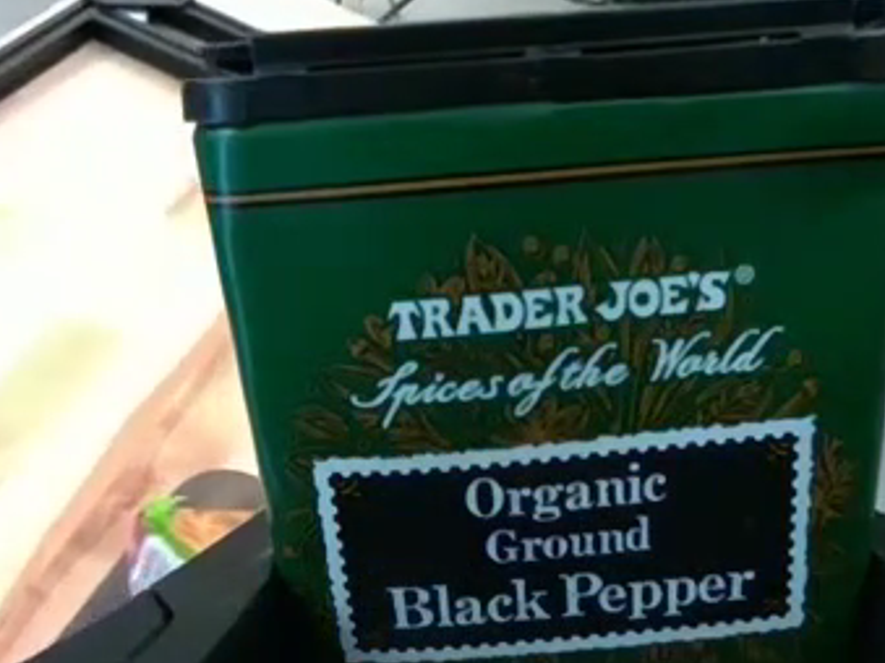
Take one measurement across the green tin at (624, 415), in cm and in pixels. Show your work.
Real span ≈ 5.3 cm
Opposite edges: (249, 415), (883, 415)
Span in pixels = 883 - 249 = 634 px
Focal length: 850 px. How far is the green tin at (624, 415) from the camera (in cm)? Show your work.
Distance from the camera = focal length × real span / span in pixels = 850 × 5.3 / 634 = 7.1 cm
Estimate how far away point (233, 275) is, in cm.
6.6
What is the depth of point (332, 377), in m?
0.069
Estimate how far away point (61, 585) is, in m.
0.393
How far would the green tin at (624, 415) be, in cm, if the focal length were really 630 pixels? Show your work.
Distance from the camera = focal length × real span / span in pixels = 630 × 5.3 / 634 = 5.3 cm
